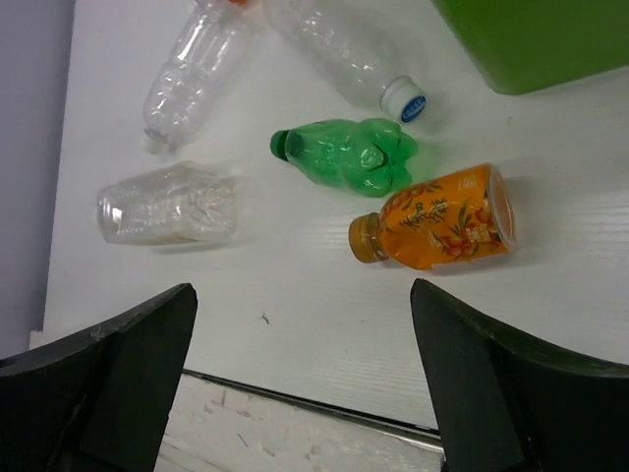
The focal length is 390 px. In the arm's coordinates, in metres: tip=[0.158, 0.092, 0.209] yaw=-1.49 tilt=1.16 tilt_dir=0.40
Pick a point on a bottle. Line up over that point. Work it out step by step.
Bottle: at (350, 53)
Spot straight below the gripper: (458, 297)
Offset right in the image ≈ -0.052 m
Offset up in the image ≈ 0.200 m
Image right, in the arm's axes = (cos(yaw), sin(yaw)) = (cos(-1.49), sin(-1.49)) = (0.081, -0.997)
Image up, in the arm's axes = (-sin(yaw), cos(yaw)) = (0.997, 0.081)
Move = offset right * image right + offset up * image up = -0.052 * (0.081, -0.997) + 0.200 * (0.997, 0.081) = (0.195, 0.068) m
Target = tip + move = (0.158, 0.092) + (0.195, 0.068) = (0.353, 0.160) m
Length of the move = sqrt(0.195^2 + 0.068^2) = 0.207 m
Lined up before the move (within 0.02 m)? 0.207 >= 0.02, so no
